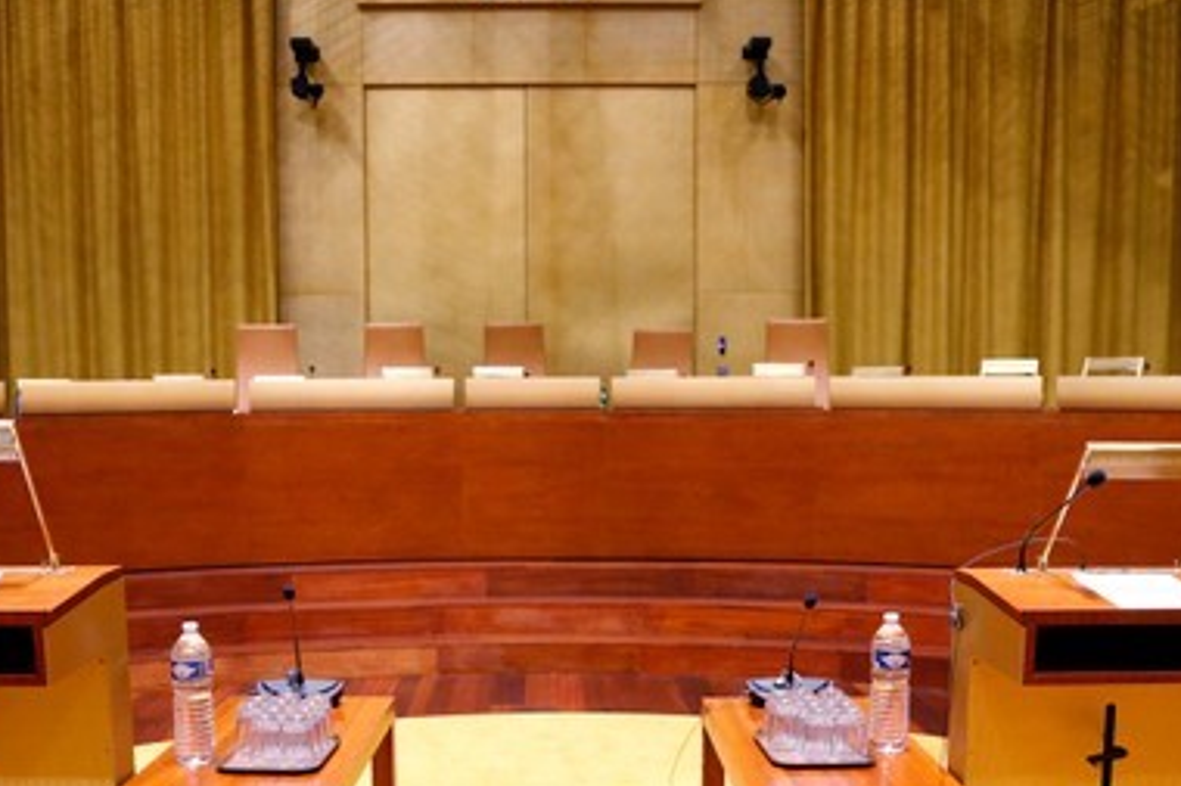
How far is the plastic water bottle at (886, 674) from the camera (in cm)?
218.9
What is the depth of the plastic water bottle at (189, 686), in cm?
211.3
